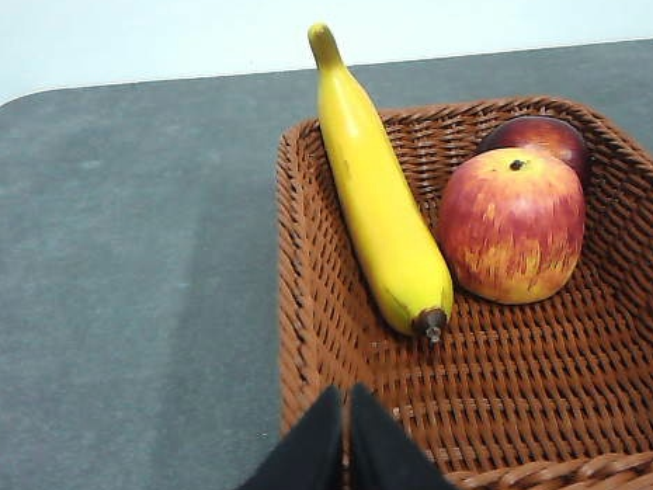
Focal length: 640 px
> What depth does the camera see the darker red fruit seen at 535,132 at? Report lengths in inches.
13.5 inches
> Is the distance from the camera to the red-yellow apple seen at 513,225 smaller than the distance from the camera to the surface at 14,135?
yep
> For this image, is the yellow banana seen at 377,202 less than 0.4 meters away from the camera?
yep
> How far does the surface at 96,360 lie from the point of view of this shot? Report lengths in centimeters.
32.5 centimeters
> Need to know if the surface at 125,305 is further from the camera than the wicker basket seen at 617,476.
yep
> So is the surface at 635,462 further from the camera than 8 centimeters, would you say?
yep
